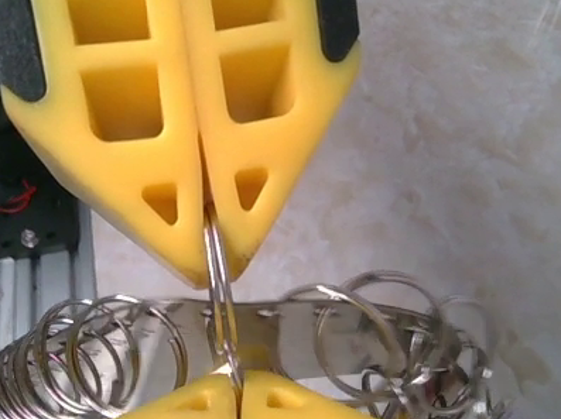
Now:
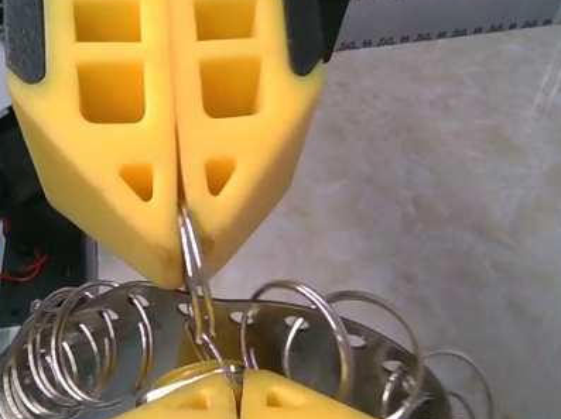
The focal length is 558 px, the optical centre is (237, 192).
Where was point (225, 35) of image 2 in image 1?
moved
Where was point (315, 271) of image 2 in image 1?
[315, 194]
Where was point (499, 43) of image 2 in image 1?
out of view
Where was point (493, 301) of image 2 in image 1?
[498, 217]
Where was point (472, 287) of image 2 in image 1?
[476, 204]
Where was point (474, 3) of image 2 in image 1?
out of view
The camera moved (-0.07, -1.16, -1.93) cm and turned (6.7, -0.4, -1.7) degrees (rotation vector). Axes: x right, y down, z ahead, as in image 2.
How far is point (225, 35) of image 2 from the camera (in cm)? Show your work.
Match in image 1: it moved, so can't triangulate
Estimated depth ≈ 9.6 cm
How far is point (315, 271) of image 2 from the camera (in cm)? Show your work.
Match in image 1: (315, 194)
Lens distortion: small
Corrected for the turn = (315, 194) rotated by (-6.7, 0.4, 1.7) degrees = (319, 262)
Shift in y = 262 − 271 = -9 px, too small to triangulate
Estimated depth ≈ 48.0 cm
